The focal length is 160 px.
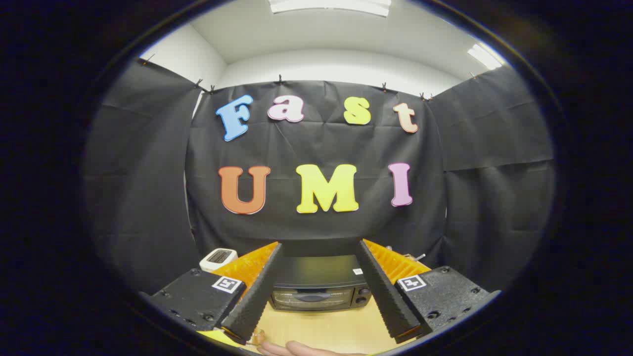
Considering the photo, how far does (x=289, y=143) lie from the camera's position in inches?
34.84

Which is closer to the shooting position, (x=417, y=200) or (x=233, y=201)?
(x=233, y=201)

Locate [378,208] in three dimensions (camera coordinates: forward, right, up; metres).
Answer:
(0.864, 0.322, -0.154)

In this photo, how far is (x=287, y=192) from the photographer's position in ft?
2.738

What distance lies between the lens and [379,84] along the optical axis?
106.9 centimetres

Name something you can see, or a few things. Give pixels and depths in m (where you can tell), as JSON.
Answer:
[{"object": "oven", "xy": [316, 284], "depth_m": 0.384}, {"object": "worktop", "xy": [321, 328]}]

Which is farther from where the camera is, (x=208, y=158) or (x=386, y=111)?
(x=386, y=111)

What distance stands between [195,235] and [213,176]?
0.460 meters

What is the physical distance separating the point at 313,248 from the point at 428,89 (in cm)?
196.2

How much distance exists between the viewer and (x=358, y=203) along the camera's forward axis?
0.867 meters

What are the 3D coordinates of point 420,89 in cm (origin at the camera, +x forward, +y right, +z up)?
(112.4, 100.6, 110.1)

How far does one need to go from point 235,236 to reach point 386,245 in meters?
0.868

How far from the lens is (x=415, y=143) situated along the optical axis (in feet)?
3.201

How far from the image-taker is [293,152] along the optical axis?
88.1 cm

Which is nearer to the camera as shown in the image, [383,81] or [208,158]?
[208,158]

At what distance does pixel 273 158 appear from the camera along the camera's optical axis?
33.72 inches

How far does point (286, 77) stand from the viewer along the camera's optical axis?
954mm

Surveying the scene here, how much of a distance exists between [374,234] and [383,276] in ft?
2.773
